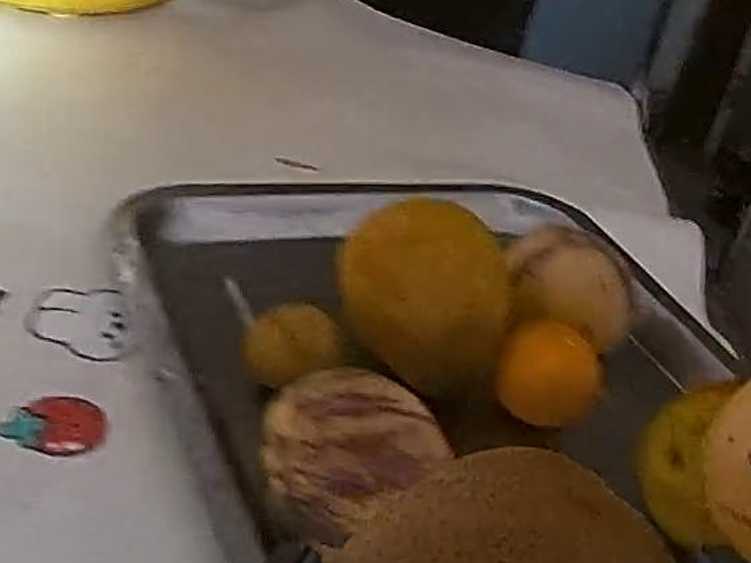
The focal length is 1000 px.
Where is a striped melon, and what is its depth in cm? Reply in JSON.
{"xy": [348, 455], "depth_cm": 22.3}
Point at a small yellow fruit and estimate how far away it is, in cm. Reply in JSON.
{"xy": [290, 344], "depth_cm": 28.8}
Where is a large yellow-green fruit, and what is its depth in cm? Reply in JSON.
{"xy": [422, 294], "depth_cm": 30.0}
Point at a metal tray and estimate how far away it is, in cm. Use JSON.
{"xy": [186, 253], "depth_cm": 34.7}
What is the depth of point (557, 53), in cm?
203.2
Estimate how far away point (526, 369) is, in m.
0.306
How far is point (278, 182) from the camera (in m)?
0.389
